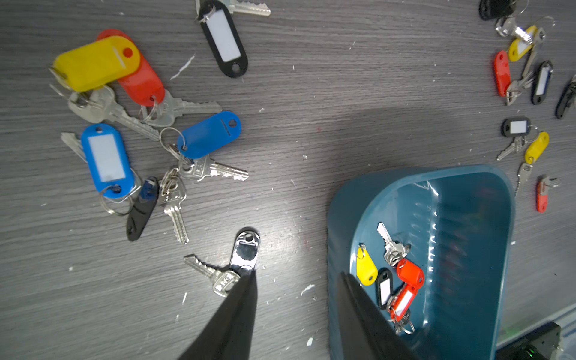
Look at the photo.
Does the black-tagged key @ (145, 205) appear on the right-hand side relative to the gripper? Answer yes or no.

no

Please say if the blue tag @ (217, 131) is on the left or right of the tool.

left

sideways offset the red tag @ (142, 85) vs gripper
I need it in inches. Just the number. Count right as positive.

-4.0

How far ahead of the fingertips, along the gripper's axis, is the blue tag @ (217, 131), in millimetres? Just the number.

90

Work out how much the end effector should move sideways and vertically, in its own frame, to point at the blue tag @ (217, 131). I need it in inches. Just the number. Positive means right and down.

[-2.3, -1.8]

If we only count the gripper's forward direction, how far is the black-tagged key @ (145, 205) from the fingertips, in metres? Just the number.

0.053

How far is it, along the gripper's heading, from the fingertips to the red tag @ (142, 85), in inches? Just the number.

3.3

